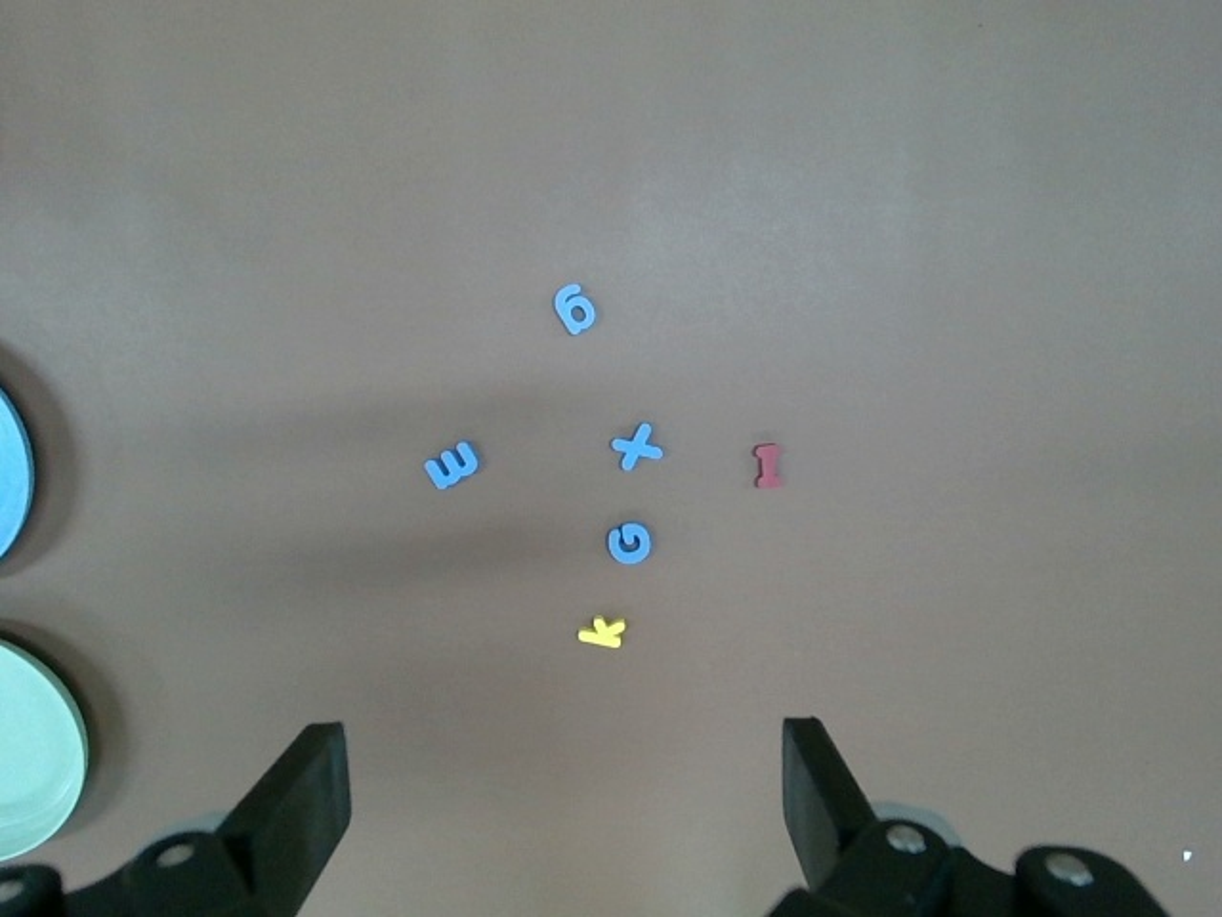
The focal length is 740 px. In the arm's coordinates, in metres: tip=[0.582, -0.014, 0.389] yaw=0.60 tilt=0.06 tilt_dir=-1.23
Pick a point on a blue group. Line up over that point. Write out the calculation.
Blue group: pixel (638, 447)
Where the gripper would land: (603, 448)
Offset right in the picture ~ 0.026 m
Offset up in the picture ~ 0.001 m
Picture right, in the arm's axes = (cos(yaw), sin(yaw)) = (cos(0.60), sin(0.60)) = (0.825, 0.565)
Picture up, in the arm's axes = (-sin(yaw), cos(yaw)) = (-0.565, 0.825)
Move = offset right * picture right + offset up * picture up = 0.026 * (0.825, 0.565) + 0.001 * (-0.565, 0.825) = (0.021, 0.016) m
Target = tip + move = (0.582, -0.014) + (0.021, 0.016) = (0.603, 0.002) m
Length of the move = sqrt(0.021**2 + 0.016**2) = 0.026 m
Lined up before the move (within 0.02 m)? 0.026 >= 0.02, so no
